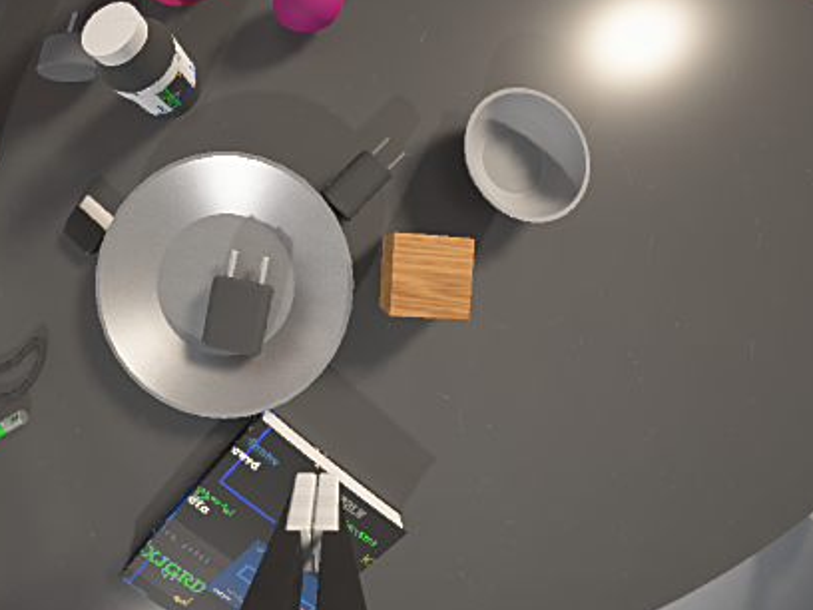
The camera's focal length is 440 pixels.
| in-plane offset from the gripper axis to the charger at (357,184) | right by 0.7 in, up by 4.6 in |
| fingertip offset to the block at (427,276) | right by 2.1 in, up by 2.6 in, forward by 4.0 in |
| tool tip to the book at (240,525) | 6.3 in |
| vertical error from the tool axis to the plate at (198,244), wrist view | up by 3.4 in |
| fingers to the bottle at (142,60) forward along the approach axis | 2.5 in |
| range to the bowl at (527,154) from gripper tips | 9.6 in |
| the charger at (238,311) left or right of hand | left |
